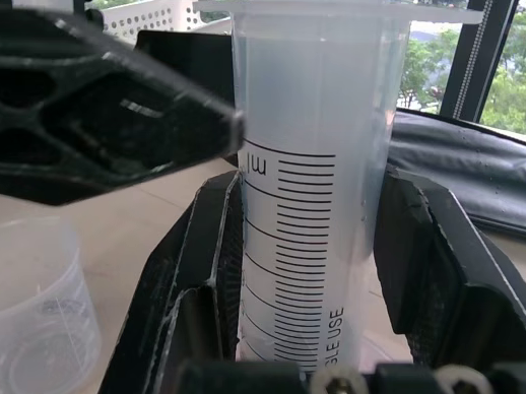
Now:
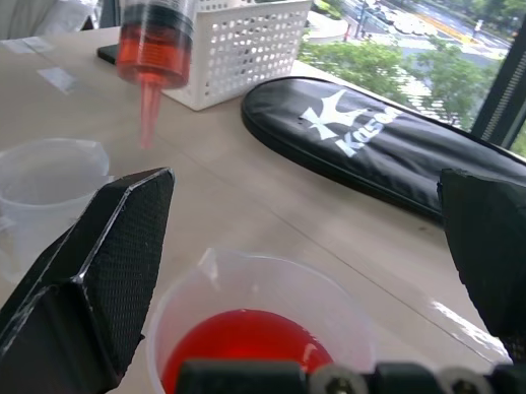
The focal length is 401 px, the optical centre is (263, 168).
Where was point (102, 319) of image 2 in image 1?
on the gripper
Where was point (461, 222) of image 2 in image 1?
on the gripper
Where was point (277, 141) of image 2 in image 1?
hidden
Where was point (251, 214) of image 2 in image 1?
hidden
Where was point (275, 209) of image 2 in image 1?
hidden
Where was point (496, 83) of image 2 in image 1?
[456, 59]
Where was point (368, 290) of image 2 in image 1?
hidden
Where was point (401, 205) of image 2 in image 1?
hidden
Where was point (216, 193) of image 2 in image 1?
hidden
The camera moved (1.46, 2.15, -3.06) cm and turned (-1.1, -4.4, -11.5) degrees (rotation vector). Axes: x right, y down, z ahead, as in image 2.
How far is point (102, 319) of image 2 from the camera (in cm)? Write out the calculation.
Same point in image 1: it moves with the camera, so can't triangulate
Depth by eye ≈ 6.3 cm
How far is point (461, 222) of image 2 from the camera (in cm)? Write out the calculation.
Same point in image 1: it moves with the camera, so can't triangulate
Depth by eye ≈ 8.8 cm
